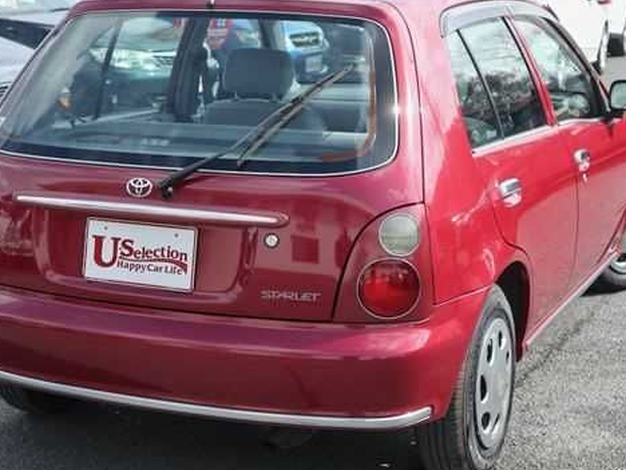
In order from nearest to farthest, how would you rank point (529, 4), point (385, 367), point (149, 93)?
point (385, 367)
point (149, 93)
point (529, 4)

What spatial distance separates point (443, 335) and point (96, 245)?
1.06m

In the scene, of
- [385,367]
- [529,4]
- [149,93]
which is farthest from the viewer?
[529,4]

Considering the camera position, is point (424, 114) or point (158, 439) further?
point (158, 439)

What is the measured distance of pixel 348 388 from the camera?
3.34 meters

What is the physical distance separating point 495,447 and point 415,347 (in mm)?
746

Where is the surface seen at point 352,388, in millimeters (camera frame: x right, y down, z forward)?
(110, 428, 3344)

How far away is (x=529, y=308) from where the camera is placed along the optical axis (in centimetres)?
424

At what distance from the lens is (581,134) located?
4.87 m

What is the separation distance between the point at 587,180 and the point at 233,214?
78.7 inches

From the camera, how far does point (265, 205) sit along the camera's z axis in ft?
11.1

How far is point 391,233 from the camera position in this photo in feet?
11.0

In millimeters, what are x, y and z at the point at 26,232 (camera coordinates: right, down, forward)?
(-884, -8, 3685)

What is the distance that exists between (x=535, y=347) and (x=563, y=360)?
0.65ft

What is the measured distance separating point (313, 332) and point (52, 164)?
1002 millimetres

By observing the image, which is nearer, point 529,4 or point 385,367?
point 385,367

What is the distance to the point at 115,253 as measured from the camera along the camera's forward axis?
3.56 m

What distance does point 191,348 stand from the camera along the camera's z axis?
11.2 feet

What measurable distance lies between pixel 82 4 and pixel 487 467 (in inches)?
81.6

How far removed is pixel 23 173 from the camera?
12.2 feet

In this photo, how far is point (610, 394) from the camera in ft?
15.5

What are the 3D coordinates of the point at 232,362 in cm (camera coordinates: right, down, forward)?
(-23, 36, 338)
